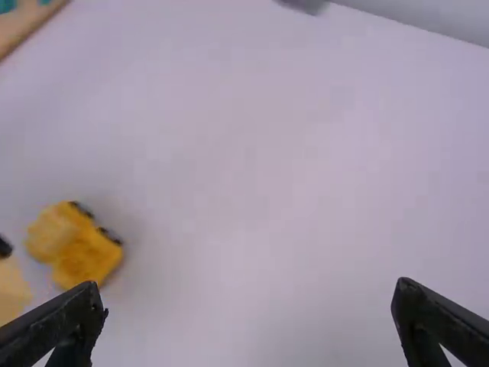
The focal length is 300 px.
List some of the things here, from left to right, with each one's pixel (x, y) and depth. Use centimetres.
- dark gray object: [6, 249], 16.0 cm
- light wooden block: [15, 293], 14.5 cm
- yellow toy truck: [66, 235], 27.4 cm

